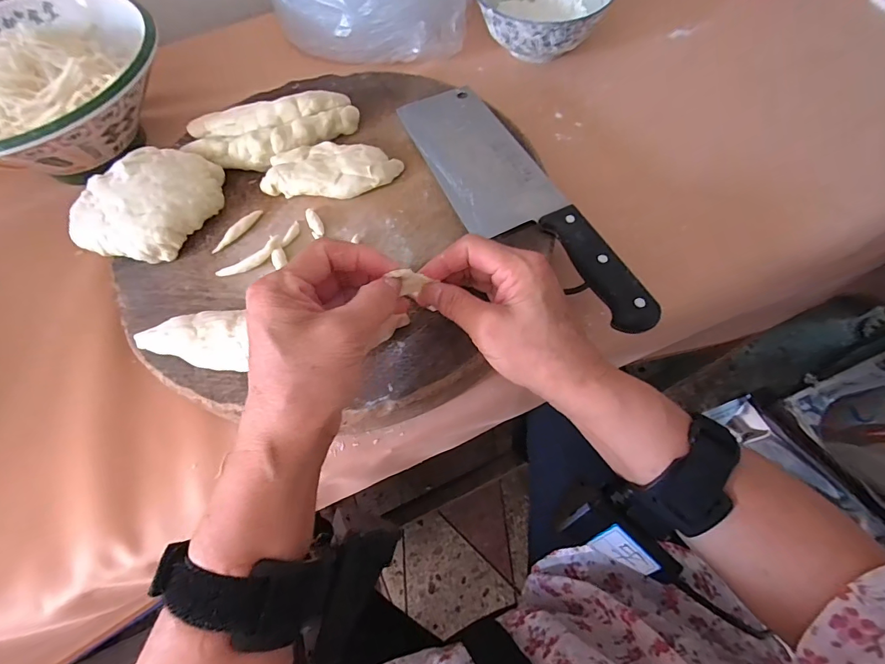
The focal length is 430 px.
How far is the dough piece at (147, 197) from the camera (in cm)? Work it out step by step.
Opposite edges: (71, 205), (224, 204)
Actual span ≈ 12.3 cm
Span in pixels = √((224 − 71)² + (205 − 204)²) = 153 px
Depth = focal length × actual span / span in pixels = 430 × 12.3 / 153 = 34.6 cm
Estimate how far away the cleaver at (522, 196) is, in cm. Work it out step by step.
Opposite edges: (422, 99), (624, 333)
Actual span ≈ 24.8 cm
Span in pixels = √((624 − 422)² + (333 − 99)²) = 309 px
Depth = focal length × actual span / span in pixels = 430 × 24.8 / 309 = 34.5 cm
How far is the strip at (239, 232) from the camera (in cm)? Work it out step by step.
Opposite edges: (212, 253), (261, 210)
Actual span ≈ 5.3 cm
Span in pixels = √((261 − 212)² + (253 − 210)²) = 65 px
Depth = focal length × actual span / span in pixels = 430 × 5.3 / 65 = 35.1 cm
